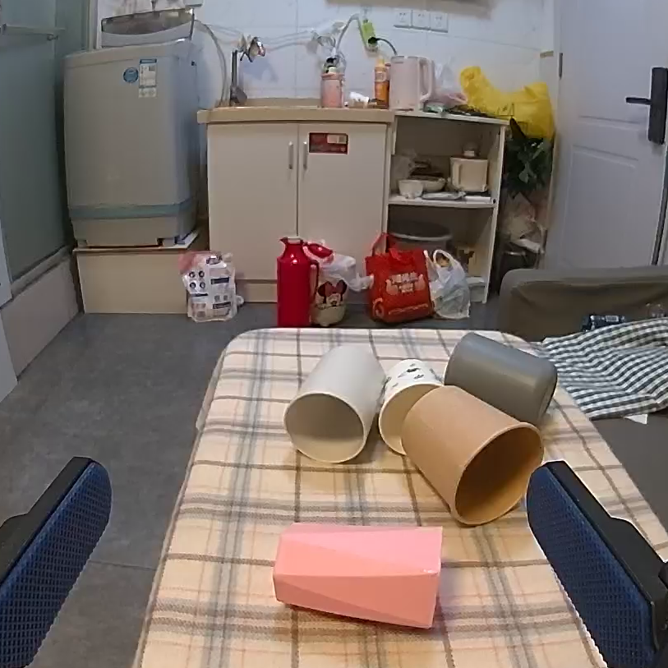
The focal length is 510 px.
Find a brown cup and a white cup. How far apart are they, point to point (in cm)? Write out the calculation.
Brown cup: pixel (466, 459), depth ≈ 32.5 cm
White cup: pixel (329, 418), depth ≈ 42.5 cm
Gap in the image plane ≈ 9.2 cm
Depth gap = 42.5 − 32.5 = 10.0 cm
Distance = √(gap in the image plane² + depth gap²) = √(9.2² + 10.0²) = 13.6 cm
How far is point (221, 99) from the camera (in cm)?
209.2
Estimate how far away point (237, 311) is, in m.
1.990
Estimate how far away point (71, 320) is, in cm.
190.9
